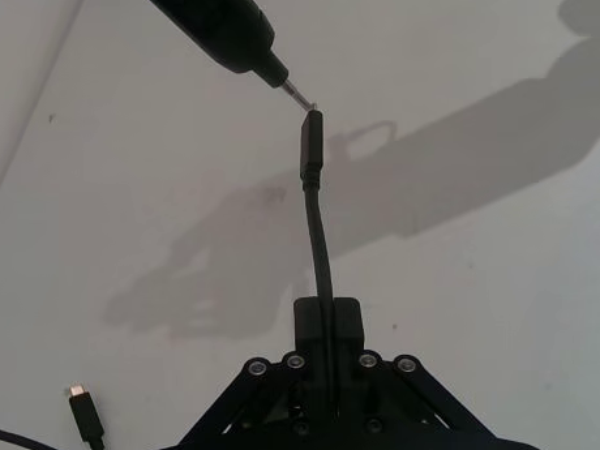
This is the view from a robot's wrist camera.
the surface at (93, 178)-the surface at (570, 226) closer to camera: The surface at (570, 226)
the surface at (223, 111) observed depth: 363 mm
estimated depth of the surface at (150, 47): 446 mm
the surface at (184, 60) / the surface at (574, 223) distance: 314 mm
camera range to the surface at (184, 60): 418 mm
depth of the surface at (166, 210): 329 mm
